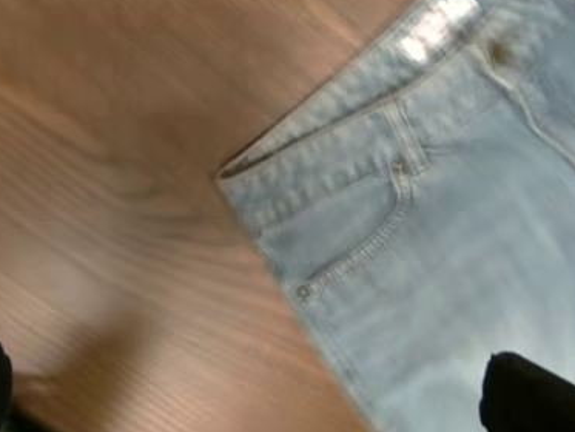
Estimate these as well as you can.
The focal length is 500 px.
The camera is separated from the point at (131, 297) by 34.8cm.
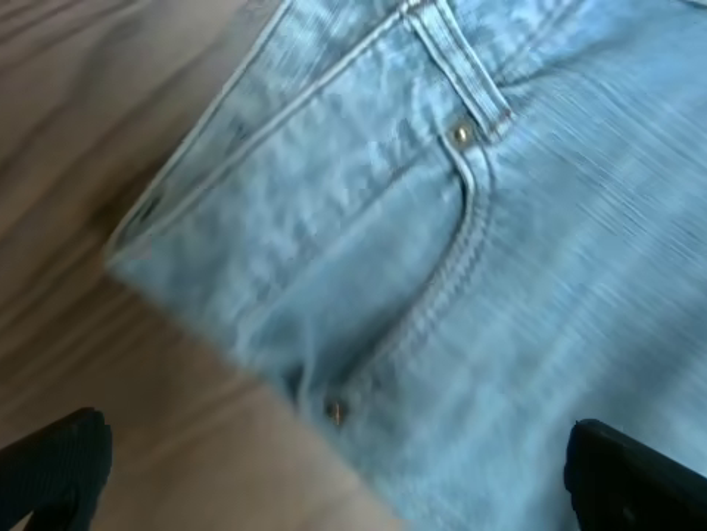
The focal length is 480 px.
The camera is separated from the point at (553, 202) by 18.9cm.
